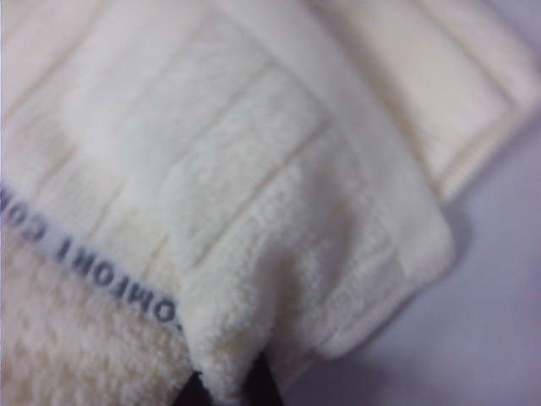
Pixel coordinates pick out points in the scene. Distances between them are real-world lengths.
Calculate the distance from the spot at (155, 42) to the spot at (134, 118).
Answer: 24 mm
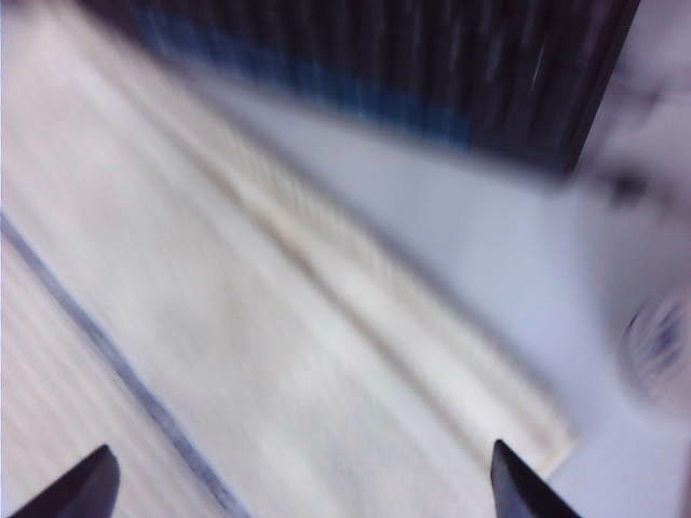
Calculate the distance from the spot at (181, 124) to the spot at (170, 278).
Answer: 80 mm
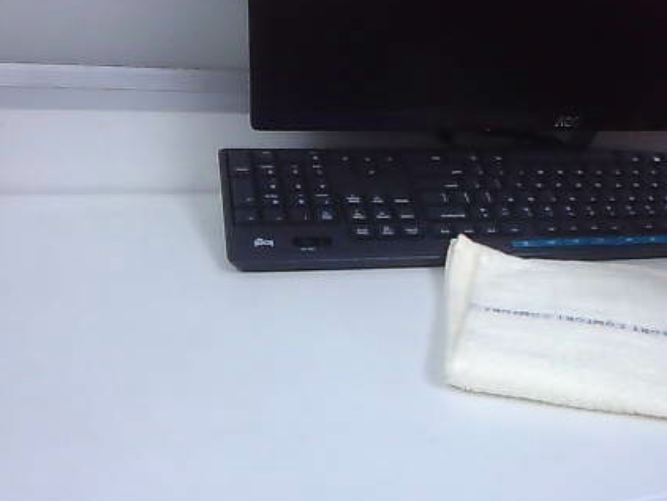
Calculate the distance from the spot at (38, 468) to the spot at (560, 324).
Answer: 283 mm
